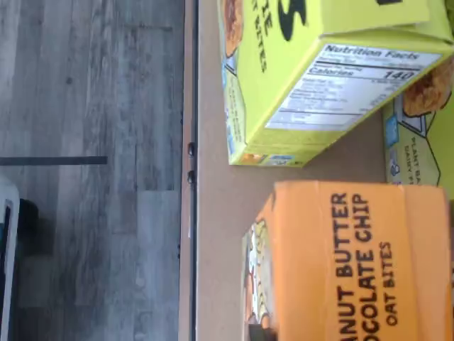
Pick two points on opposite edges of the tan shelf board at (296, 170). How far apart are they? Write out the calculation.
True size ≈ 12.6 cm
Edges: (198, 170), (384, 171)
Size in pixels = √((384 − 198)² + (171 − 170)²) = 186 px
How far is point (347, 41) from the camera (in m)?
0.133
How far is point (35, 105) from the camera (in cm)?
99.9
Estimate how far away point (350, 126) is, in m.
0.205
